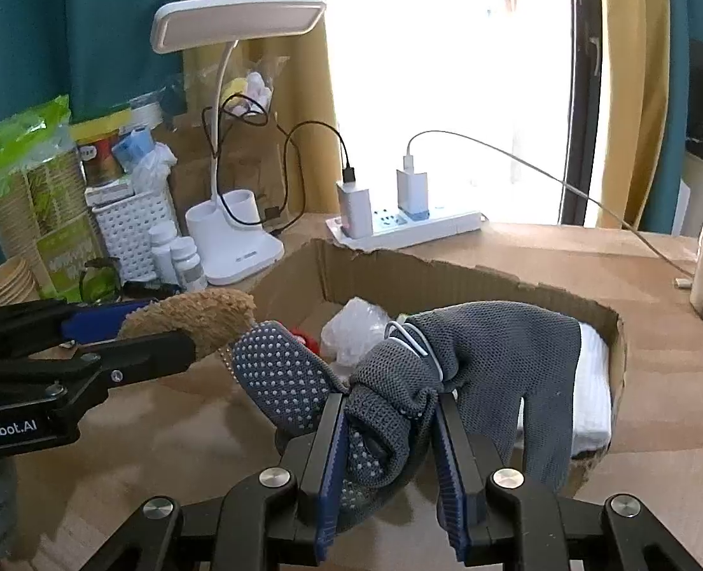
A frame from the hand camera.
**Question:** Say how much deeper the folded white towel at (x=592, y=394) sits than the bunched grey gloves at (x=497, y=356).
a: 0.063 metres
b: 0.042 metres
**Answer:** b

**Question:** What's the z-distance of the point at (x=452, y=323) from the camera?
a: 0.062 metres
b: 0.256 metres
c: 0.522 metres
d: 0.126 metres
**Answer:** d

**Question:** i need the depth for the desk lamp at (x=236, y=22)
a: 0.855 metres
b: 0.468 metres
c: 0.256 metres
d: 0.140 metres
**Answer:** c

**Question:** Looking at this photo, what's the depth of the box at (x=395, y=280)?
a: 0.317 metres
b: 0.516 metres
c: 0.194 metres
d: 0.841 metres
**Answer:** a

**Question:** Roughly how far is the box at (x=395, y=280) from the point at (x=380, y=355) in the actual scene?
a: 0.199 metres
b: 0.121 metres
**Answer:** a

